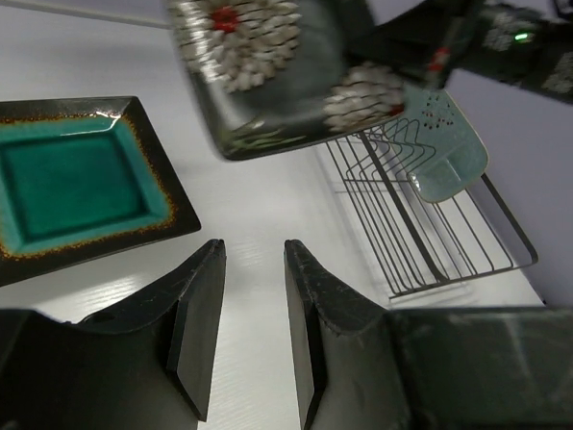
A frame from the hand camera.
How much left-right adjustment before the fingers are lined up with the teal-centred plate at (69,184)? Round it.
20 cm left, more or less.
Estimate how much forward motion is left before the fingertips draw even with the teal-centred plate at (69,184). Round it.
That'd be 17 cm.
